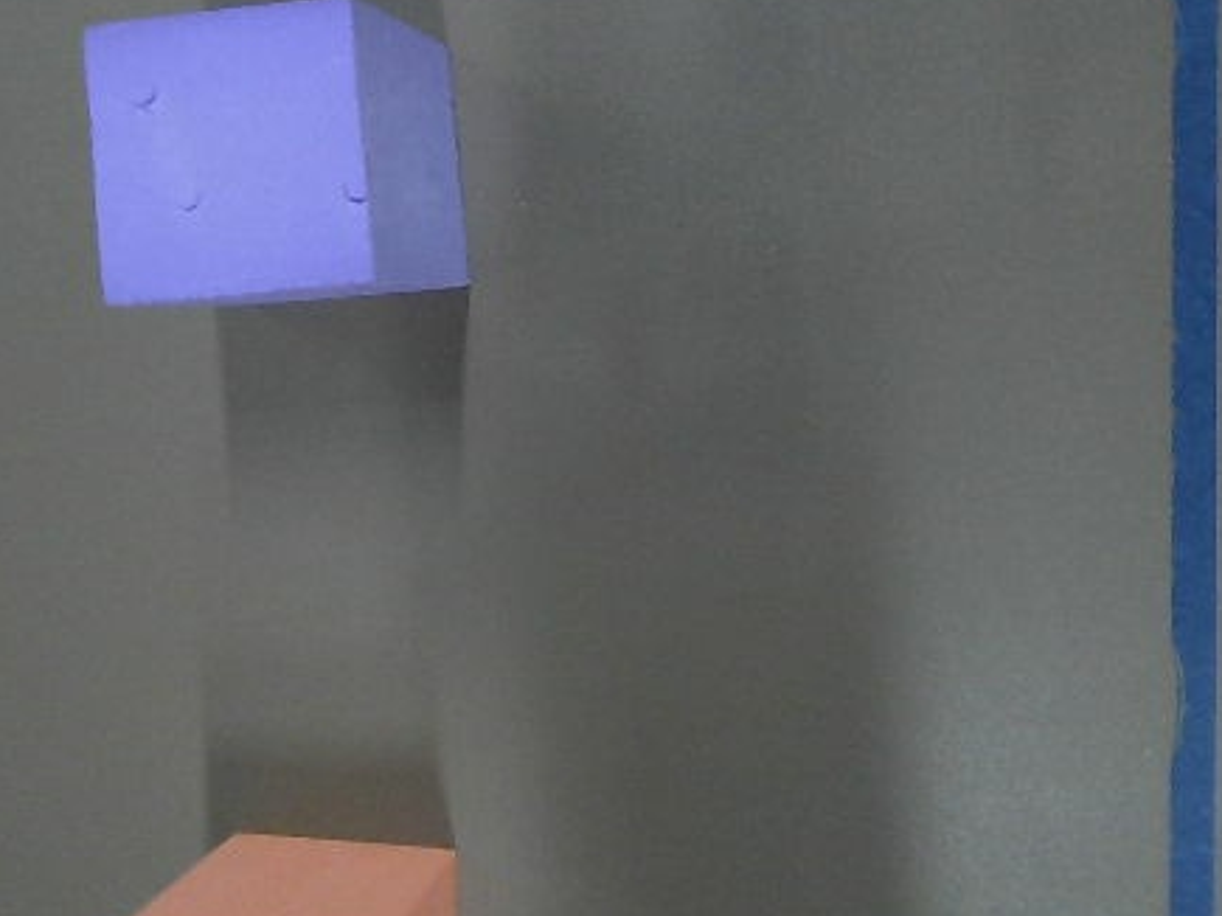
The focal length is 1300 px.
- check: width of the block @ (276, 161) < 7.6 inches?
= Yep.
